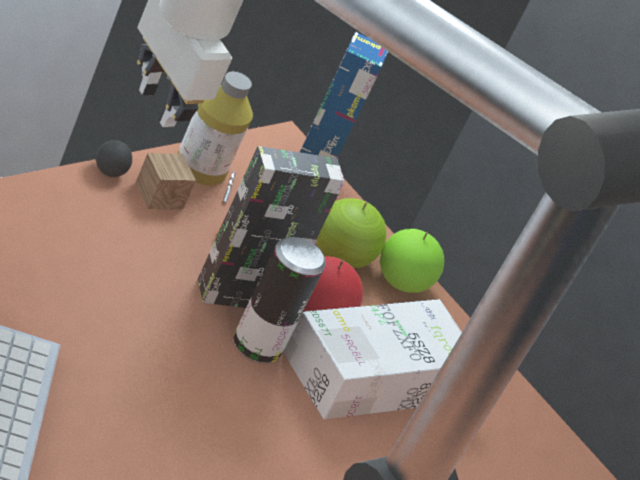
If I drew a straight line from the box at 345,97 to the ball at 114,158, how long would it be? No need to be exact.
Answer: Roughly 0.3 metres.
How far off is the block at 165,181 from pixel 453,288? No need to be exact.
Answer: Close to 0.7 metres.
Guess how far the ball at 114,158 is from the lens. No need to be exact.
Answer: Approximately 2.2 metres.
depth from camera for the box at 345,97
No need to be exact.
Answer: Looks like 2.3 metres.
What distance is there between pixel 347,100 and pixel 517,186? No need to be exact.
Answer: The distance is about 0.5 metres.
What's the z-distance of the block at 165,181 from the camera? No need to be exact.
Answer: It's 2.2 metres away.
What is the distance between the camera and pixel 347,100? No need to be exact.
Answer: Depth: 2.3 metres.
Depth estimate for pixel 224,258, please. No need to be exact.
Answer: Roughly 2.1 metres.
